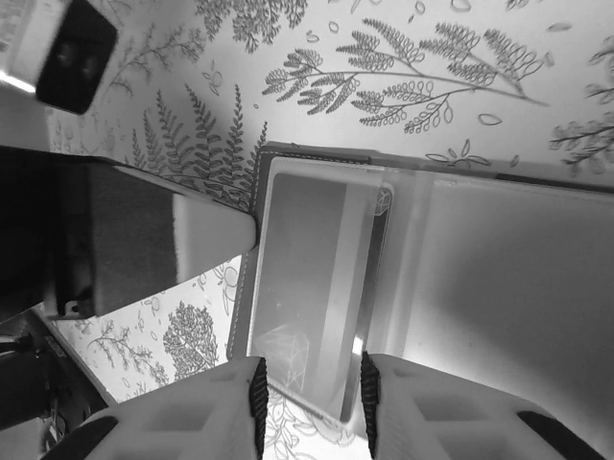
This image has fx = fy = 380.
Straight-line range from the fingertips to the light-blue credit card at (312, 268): two inches.
